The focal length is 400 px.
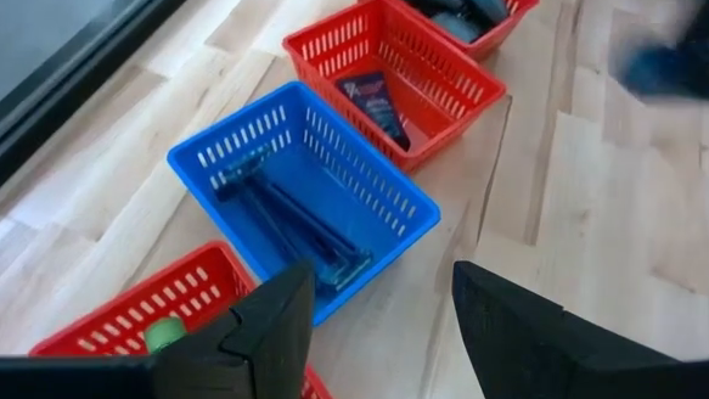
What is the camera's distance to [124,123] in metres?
0.35

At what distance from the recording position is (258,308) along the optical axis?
7.4 centimetres

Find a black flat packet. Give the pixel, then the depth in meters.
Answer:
[375,106], 0.356 meters

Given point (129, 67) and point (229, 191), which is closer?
point (229, 191)

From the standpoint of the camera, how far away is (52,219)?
29.7 centimetres

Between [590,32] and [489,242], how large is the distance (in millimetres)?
327

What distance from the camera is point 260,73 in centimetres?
39.3

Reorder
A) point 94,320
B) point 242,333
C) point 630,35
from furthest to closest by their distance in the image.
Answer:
point 630,35, point 94,320, point 242,333

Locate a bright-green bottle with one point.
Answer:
[166, 337]

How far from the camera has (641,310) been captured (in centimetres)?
29.4

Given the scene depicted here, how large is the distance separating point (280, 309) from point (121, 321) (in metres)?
0.20

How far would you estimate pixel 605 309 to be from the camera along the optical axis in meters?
0.29

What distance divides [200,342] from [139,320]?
0.20m

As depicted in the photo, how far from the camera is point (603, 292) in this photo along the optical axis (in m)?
0.30

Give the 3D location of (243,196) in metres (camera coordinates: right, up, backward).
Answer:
(-0.088, 0.002, -0.311)

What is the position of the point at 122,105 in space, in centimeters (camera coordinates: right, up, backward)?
(-21.4, 8.7, -35.9)

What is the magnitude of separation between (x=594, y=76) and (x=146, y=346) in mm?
486

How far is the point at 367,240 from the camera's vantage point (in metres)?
0.30

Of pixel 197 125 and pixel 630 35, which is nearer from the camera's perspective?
pixel 197 125
